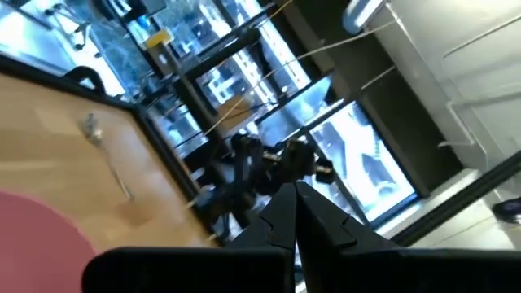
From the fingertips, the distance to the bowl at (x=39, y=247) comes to 9 in.
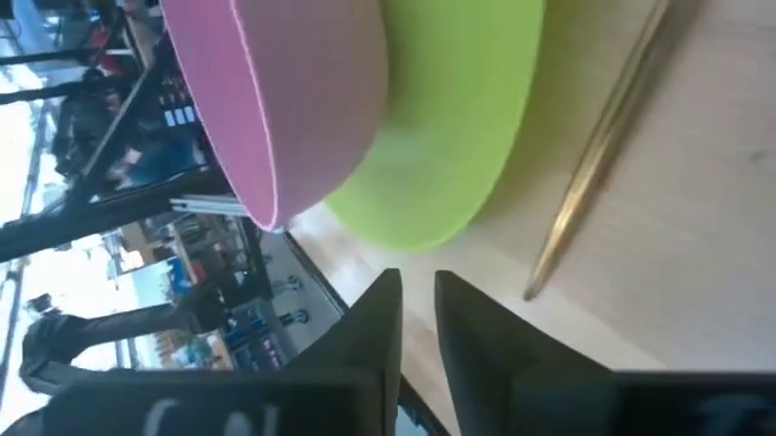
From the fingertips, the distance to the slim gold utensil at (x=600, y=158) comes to 3 in.
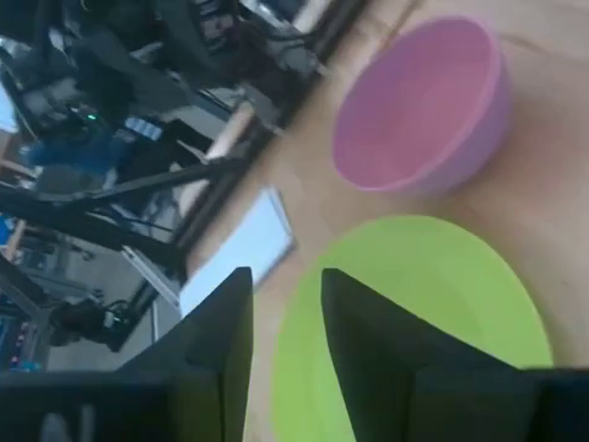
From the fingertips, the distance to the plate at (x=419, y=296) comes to 10 in.
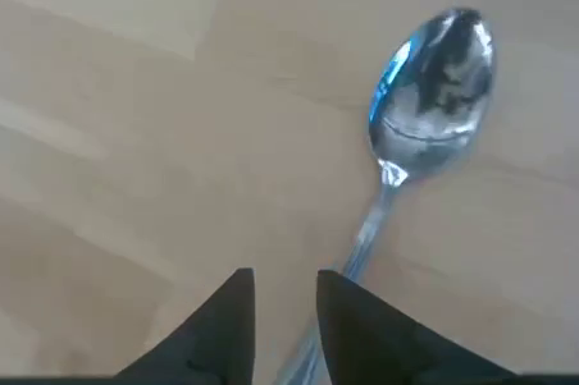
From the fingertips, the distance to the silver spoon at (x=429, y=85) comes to 4 in.
